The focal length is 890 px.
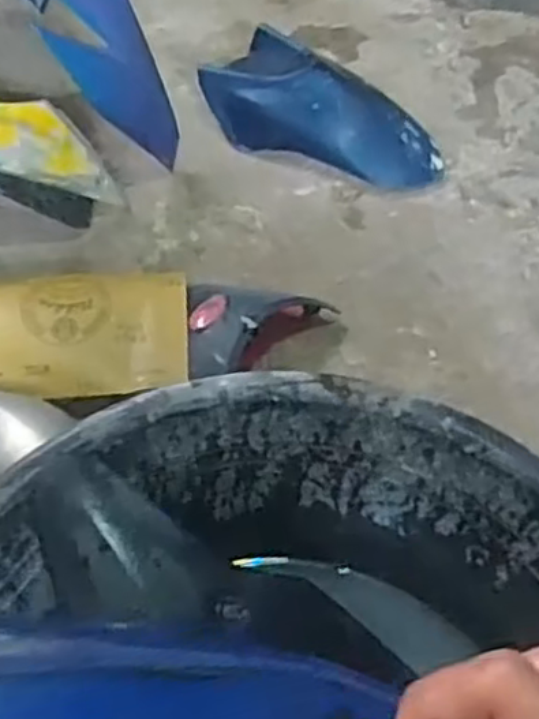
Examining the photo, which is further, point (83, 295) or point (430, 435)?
point (83, 295)

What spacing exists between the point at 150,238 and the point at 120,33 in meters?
0.222

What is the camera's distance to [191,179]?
104.6 centimetres

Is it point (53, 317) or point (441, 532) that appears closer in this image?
point (441, 532)

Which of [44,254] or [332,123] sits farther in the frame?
[332,123]

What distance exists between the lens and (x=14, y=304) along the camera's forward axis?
0.824 metres

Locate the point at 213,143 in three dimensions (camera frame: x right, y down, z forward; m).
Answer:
(-0.069, -0.265, 1.078)

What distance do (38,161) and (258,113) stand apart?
30.1cm

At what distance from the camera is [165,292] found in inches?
33.30

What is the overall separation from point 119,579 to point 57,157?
1.716 ft

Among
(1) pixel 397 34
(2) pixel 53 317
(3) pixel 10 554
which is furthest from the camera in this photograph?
(1) pixel 397 34

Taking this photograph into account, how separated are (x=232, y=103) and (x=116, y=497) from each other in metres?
0.653

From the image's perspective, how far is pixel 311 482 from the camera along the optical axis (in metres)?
0.629

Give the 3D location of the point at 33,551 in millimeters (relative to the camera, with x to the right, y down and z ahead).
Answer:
(-152, 123, 575)

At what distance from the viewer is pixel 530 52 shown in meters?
1.199

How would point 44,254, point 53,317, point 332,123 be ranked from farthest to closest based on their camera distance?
point 332,123 > point 44,254 > point 53,317

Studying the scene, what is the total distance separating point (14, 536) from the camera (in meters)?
0.561

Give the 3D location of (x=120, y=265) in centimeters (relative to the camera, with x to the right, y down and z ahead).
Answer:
(-16.3, -10.4, 96.7)

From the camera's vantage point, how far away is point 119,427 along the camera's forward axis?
0.579 meters

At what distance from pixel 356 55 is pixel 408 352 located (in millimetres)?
547

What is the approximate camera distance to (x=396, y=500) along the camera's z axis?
618mm

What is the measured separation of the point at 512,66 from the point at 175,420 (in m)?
0.827

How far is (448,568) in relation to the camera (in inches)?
24.58
